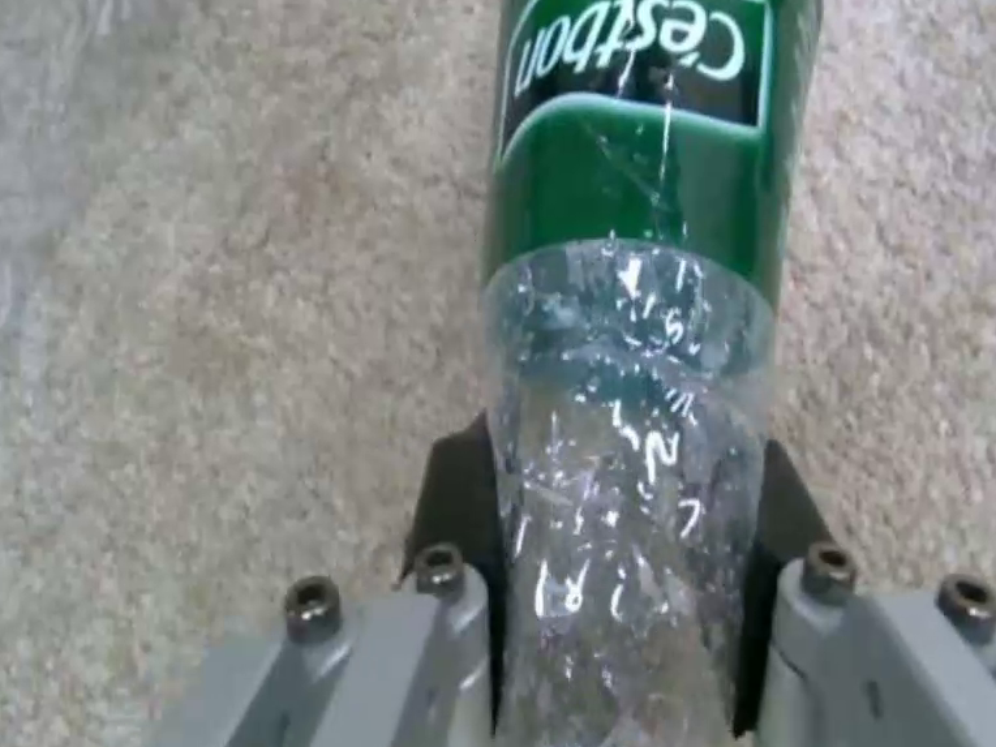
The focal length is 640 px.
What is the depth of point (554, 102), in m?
0.099
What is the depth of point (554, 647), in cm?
9.0
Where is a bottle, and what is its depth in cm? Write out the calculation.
Position in the image: (652, 84)
Opposite edges: (492, 396), (766, 416)
Span in pixels = sqrt((766 - 492)^2 + (416 - 396)^2) = 275 px
True span ≈ 4.5 cm
Depth = focal length * true span / span in pixels = 640 * 4.5 / 275 = 10.5 cm
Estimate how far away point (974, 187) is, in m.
0.165
